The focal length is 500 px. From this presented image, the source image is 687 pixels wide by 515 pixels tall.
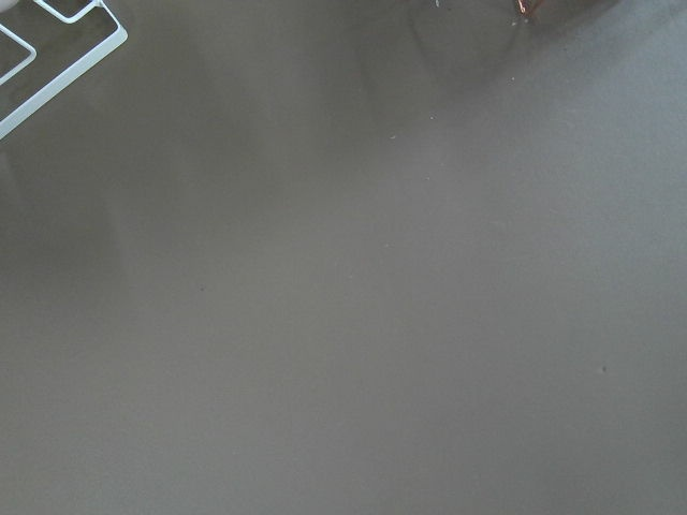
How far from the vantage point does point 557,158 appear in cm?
37.3

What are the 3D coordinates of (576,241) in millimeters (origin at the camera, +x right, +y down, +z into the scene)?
(175, -14, 375)

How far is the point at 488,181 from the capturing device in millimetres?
371

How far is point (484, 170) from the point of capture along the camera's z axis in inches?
14.59

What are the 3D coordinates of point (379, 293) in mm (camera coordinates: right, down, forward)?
(26, 24, 368)

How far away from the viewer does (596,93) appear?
37.4cm

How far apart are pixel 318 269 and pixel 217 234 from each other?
0.253 feet

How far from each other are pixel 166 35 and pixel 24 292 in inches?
8.25

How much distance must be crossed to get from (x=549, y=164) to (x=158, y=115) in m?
0.29

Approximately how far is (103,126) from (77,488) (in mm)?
262

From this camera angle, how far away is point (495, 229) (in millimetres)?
372

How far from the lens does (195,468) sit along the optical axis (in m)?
0.36

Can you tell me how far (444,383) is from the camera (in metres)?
0.37

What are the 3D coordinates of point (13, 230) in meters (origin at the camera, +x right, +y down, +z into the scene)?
(-0.235, -0.022, 0.354)

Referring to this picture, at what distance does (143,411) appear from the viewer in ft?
1.18

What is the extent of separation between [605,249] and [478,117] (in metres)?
0.14

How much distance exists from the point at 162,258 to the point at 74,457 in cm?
15.7

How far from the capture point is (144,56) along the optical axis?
35.6cm
